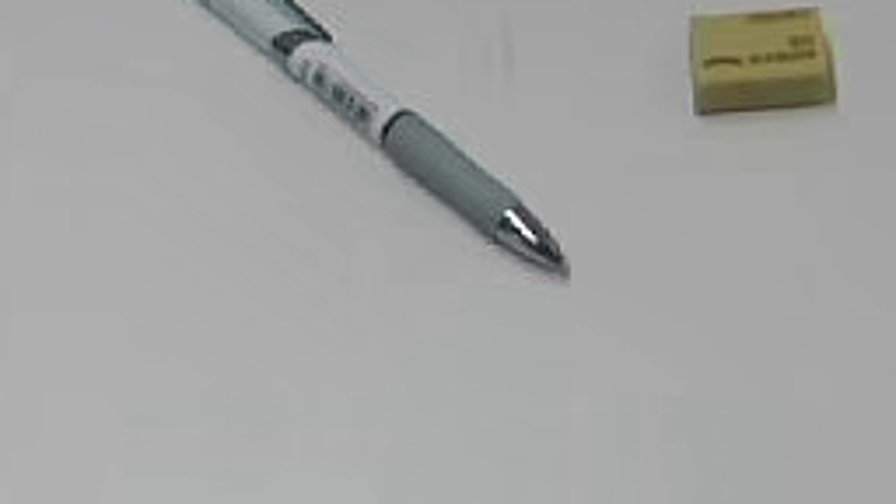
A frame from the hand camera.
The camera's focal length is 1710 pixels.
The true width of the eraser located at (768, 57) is 3.3 centimetres.
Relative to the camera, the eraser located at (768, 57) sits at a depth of 40.5 centimetres.
